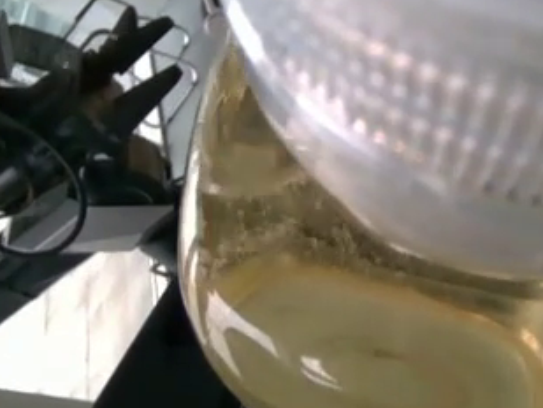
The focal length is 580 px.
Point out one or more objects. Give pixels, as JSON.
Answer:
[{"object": "bottle", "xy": [475, 361]}]

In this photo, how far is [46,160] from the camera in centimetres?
52.7

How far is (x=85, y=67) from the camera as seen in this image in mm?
536

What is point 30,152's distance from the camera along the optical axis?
1.707 ft

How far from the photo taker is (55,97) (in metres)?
0.508

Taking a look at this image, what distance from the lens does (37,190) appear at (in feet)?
1.779

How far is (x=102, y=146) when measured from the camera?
1.731 ft

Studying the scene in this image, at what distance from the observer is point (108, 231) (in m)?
0.557
